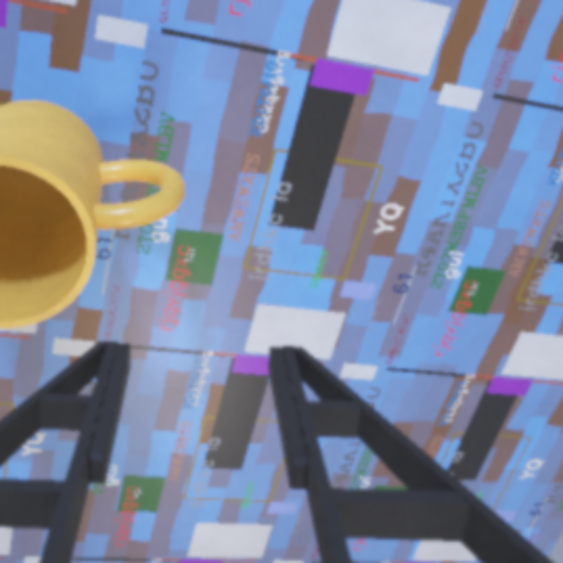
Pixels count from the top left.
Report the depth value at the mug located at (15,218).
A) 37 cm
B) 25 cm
B) 25 cm
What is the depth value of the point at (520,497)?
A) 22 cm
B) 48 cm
B) 48 cm
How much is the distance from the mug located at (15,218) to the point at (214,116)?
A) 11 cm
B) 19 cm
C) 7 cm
A) 11 cm
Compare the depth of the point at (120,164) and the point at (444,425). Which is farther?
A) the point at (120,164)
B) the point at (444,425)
B) the point at (444,425)
